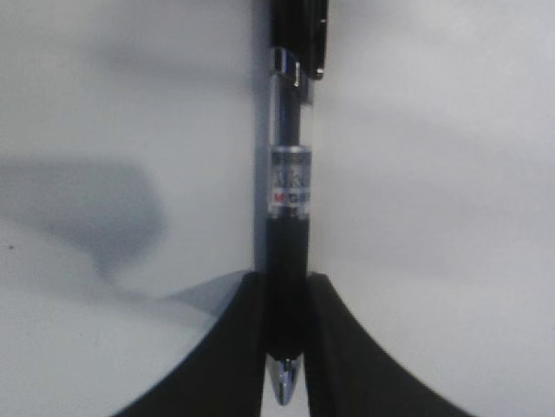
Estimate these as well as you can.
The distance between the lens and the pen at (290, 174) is 0.101 m.
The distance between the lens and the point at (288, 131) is 0.101 m.
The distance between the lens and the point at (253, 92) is 0.107 m.
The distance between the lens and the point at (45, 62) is 0.106 m.
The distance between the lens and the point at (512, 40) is 0.105 m.
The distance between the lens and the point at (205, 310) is 0.118 m.
